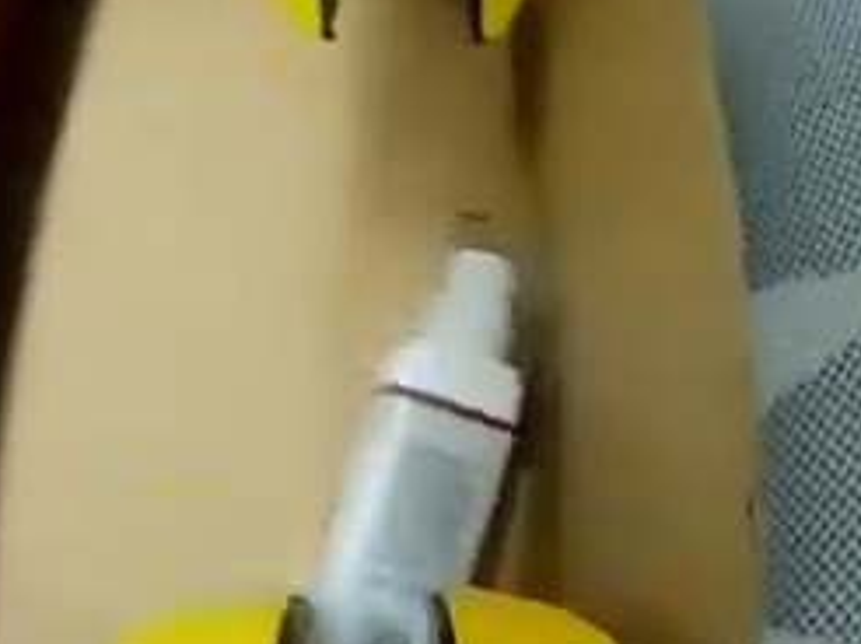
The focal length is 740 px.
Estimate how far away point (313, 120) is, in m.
0.186
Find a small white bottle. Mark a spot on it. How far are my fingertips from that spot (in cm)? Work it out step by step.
Where the fingertips would meet: pixel (356, 552), depth: about 12.4 cm
Small white bottle: pixel (425, 481), depth: about 13.0 cm
Ahead = object depth - fingertip depth = 13.0 - 12.4 = 0.6 cm
Right of the fingertips: about 1.2 cm
Down from the fingertips: about -1.2 cm
Straight-line distance = sqrt(ahead^2 + right^2 + down^2) = sqrt(0.6^2 + 1.2^2 + (-1.2)^2) = 1.8 cm
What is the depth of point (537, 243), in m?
0.176
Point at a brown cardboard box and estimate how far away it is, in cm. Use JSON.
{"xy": [12, 257], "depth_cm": 16.4}
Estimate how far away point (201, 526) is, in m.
0.149
